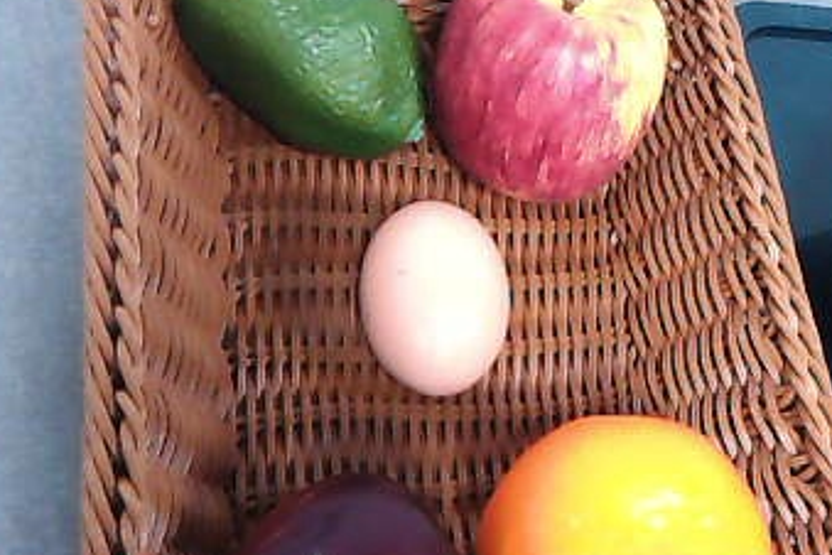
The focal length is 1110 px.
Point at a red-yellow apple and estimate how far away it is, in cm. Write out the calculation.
Position in the image: (550, 62)
Endpoints: (444, 27), (646, 117)
Size in the image = sqrt((646 - 444)^2 + (117 - 27)^2) = 221 px
Real size: about 6.6 cm
Distance from the camera = focal length * real size / size in the image = 1110 * 6.6 / 221 = 33.1 cm
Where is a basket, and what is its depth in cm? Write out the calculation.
Position in the image: (234, 381)
Endpoints: (85, 290), (787, 230)
Size in the image = sqrt((787 - 85)^2 + (290 - 230)^2) = 705 px
Real size: about 19.8 cm
Distance from the camera = focal length * real size / size in the image = 1110 * 19.8 / 705 = 31.2 cm
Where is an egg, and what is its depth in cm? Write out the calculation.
Position in the image: (435, 283)
Endpoints: (434, 202), (434, 394)
Size in the image = 394 - 202 = 192 px
Real size: about 5.7 cm
Distance from the camera = focal length * real size / size in the image = 1110 * 5.7 / 192 = 33.0 cm
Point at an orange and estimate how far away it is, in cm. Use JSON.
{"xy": [622, 534], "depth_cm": 27.6}
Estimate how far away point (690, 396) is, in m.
0.35
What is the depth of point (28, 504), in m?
0.31
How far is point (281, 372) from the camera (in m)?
0.33
